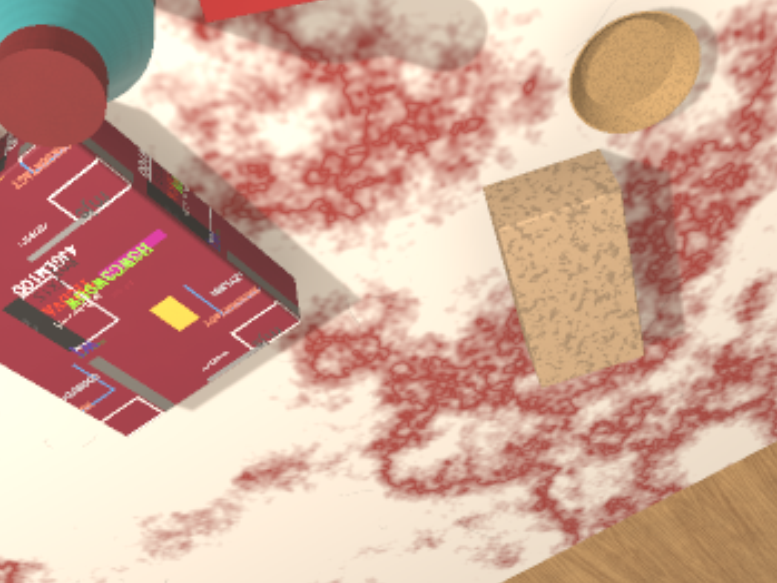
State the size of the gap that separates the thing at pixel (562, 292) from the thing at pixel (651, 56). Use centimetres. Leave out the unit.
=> 1.6
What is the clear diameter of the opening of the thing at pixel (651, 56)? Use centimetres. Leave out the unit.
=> 5.8
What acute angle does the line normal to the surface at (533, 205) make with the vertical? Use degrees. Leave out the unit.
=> 89
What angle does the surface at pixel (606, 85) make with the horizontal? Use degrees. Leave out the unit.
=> 0
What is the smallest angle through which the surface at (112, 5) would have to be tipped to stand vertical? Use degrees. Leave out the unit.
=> 28
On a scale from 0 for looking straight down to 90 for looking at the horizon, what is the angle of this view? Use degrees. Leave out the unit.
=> 43
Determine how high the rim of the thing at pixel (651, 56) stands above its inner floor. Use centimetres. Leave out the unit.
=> 0.9
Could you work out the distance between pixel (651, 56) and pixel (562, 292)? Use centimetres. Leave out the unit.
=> 11.9
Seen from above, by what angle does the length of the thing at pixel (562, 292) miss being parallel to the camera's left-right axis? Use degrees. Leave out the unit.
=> 74
